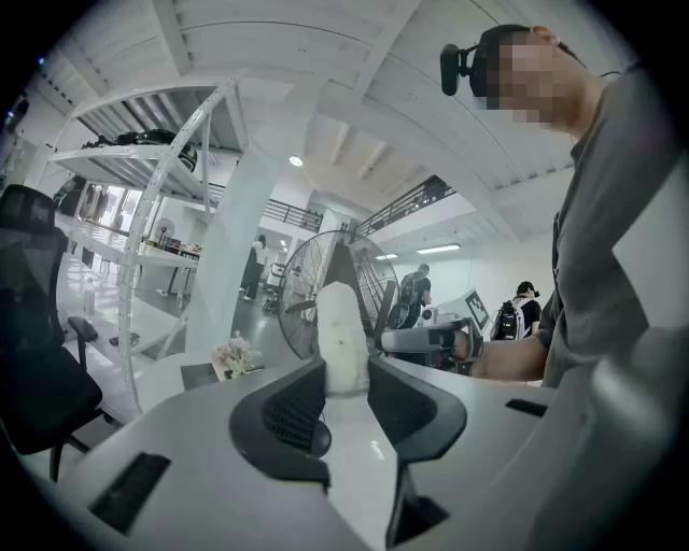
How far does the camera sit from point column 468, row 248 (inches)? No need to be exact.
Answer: 116 in
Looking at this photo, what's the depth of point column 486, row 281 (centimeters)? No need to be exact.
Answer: 248 cm
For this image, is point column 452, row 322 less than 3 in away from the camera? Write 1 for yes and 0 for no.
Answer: 0
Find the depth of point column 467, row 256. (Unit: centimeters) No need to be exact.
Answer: 295 cm
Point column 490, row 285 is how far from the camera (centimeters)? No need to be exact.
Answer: 239 cm
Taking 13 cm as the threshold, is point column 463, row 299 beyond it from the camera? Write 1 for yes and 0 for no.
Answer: 1
